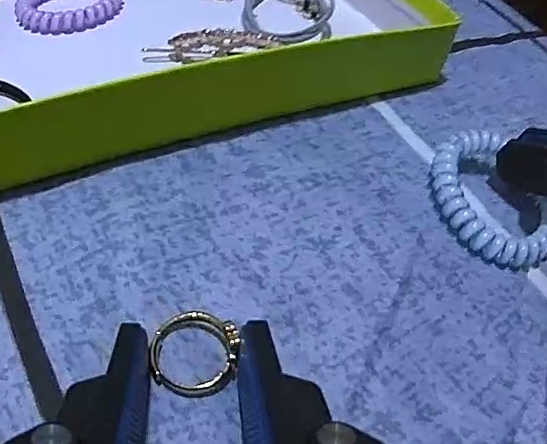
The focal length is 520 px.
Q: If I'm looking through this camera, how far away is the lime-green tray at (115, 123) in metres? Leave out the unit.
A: 0.152
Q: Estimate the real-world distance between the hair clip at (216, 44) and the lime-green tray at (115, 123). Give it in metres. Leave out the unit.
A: 0.077
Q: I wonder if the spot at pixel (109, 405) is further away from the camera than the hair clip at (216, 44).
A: No
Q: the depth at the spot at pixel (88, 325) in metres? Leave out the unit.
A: 0.128
